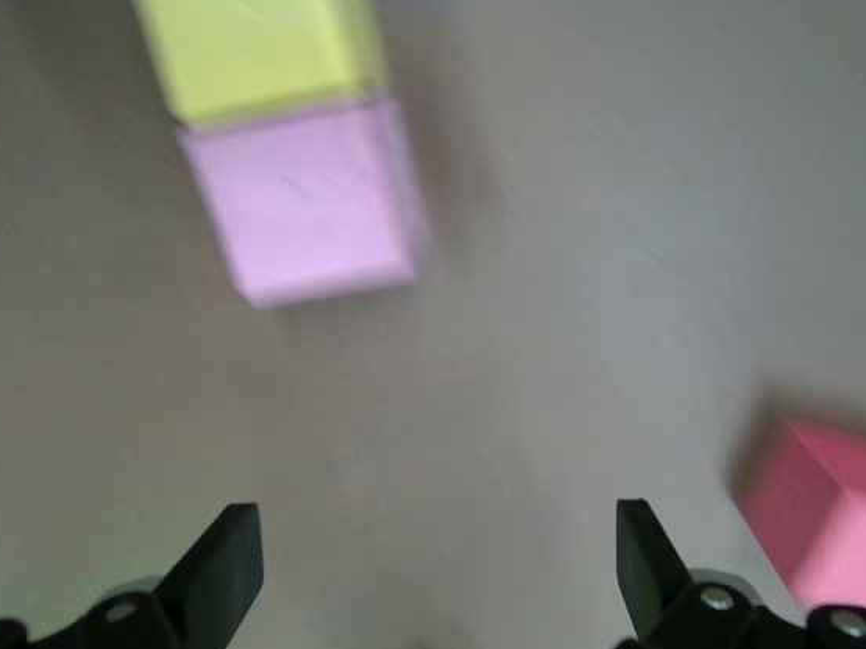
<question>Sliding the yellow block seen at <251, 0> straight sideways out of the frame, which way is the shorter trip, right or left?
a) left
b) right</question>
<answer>a</answer>
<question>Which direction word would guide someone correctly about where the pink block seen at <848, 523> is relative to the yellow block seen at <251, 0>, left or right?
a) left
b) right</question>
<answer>b</answer>
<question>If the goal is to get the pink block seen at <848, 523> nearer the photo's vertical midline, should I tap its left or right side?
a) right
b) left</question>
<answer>a</answer>
